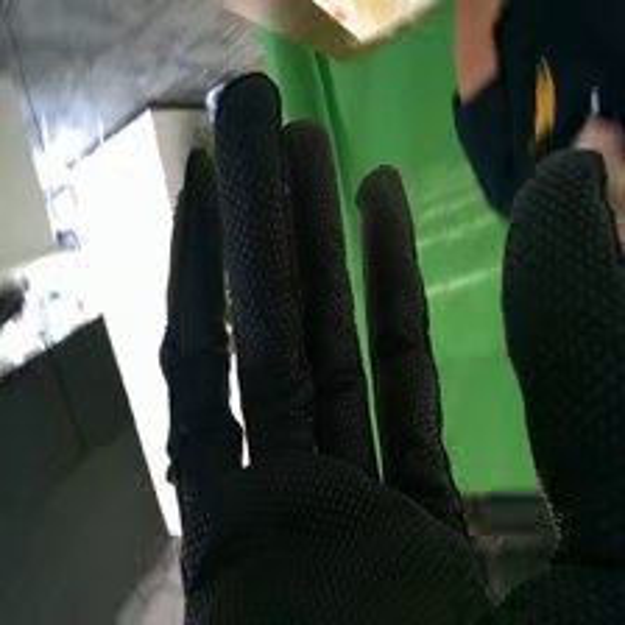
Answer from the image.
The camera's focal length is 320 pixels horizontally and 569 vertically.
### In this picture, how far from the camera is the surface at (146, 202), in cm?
270.9

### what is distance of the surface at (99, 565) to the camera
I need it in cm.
63.9

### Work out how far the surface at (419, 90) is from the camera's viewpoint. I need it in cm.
121.2

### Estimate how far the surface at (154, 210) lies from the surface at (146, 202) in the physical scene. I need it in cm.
8.5

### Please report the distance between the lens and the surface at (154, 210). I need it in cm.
270.8

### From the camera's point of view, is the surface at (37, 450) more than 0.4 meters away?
Yes.

